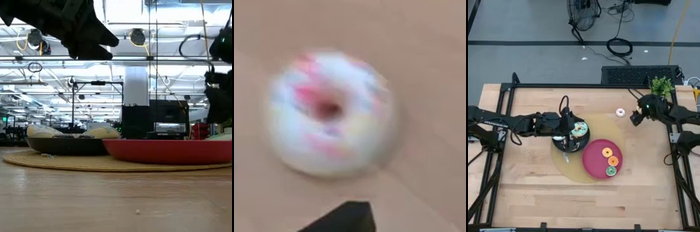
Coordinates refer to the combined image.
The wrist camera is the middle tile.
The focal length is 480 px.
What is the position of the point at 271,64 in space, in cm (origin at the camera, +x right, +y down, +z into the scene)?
(-3.1, -2.1, 21.4)

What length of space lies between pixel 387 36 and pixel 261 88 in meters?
0.057

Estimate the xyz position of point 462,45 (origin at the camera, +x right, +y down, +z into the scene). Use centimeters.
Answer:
(5.0, -3.1, 20.9)

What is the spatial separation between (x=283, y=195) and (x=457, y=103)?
7.8 centimetres

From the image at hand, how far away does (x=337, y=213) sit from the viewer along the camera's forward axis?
0.095m

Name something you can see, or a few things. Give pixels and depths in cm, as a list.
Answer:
- white sprinkled donut [330,115]: 18.5 cm

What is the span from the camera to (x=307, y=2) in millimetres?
225

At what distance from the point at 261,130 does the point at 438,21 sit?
0.290 ft

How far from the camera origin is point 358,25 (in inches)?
8.56

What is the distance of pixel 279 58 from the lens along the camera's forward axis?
215 mm

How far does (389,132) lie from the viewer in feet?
0.603

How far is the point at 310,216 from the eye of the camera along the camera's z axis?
186mm

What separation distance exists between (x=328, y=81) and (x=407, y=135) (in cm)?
3.8

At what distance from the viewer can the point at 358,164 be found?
17.8 cm

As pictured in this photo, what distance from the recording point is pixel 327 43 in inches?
8.49
